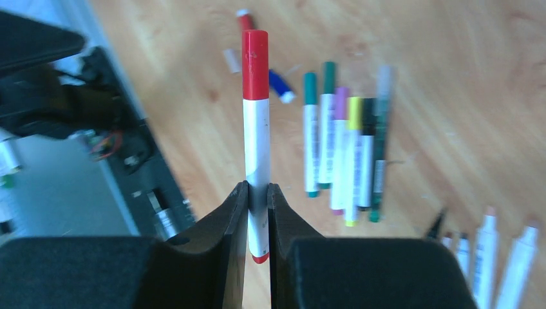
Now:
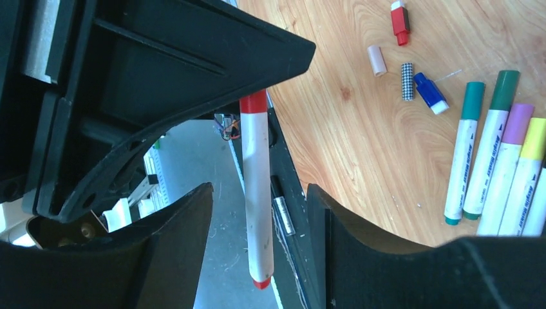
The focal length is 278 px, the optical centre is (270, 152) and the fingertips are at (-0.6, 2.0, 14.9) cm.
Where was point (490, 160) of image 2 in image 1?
[328, 136]
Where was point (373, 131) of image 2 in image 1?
[240, 126]
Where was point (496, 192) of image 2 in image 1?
[339, 162]
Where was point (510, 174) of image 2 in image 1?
[344, 144]
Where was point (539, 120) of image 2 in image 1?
[354, 98]
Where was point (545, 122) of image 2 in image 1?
[357, 99]
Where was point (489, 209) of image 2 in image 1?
[336, 177]
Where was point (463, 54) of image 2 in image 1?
[298, 51]
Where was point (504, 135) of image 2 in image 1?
[335, 114]
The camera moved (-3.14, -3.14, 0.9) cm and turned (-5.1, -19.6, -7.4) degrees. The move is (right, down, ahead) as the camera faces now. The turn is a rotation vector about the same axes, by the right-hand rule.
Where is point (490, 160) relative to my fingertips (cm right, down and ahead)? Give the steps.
In image 1: (328, 136)
Lens distortion: small
Without the rotation = (328, 136) rotated by (5.1, 19.6, 7.4) degrees = (444, 122)
Shift in x = 444 − 490 = -46 px
Pixels from centre = 444 − 270 = 174 px
Depth = (focal length × move right − pixels from centre × move ahead) / shift = (278 × (-3.14) − 174 × 0.9) / (-46) = (-872.92 − 156.6) / (-46) = -1029.52 / (-46) = 22.4 cm
Right of the camera ≈ 18.0 cm
Down from the camera ≈ 0.6 cm
Offset = (right, down, depth) − fingertips = (18.0, 0.6, 22.4) − (-0.6, 2.0, 14.9) = (18.6, -1.4, 7.5) cm
If I closed now, would that point be between the fingertips? no
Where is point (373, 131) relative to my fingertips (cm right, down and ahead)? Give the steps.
In image 1: (240, 126)
Lens distortion: small
Without the rotation = (240, 126) rotated by (5.1, 19.6, 7.4) degrees = (342, 102)
Shift in x = 342 − 373 = -31 px
Pixels from centre = 342 − 270 = 72 px
Depth = (focal length × move right − pixels from centre × move ahead) / shift = (278 × (-3.14) − 72 × 0.9) / (-31) = (-872.92 − 64.8) / (-31) = -937.72 / (-31) = 30.2 cm
Right of the camera = (x − centre x) × depth / focal length = (373 − 270) × 30.2 / 278 = 11.2 cm
Down from the camera = (y − centre y) × depth / focal length = (131 − 152) × 30.2 / 278 = -2.3 cm
Offset = (right, down, depth) − fingertips = (11.2, -2.3, 30.2) − (-0.6, 2.0, 14.9) = (11.8, -4.3, 15.3) cm
If I closed now, would that point be between the fingertips? no
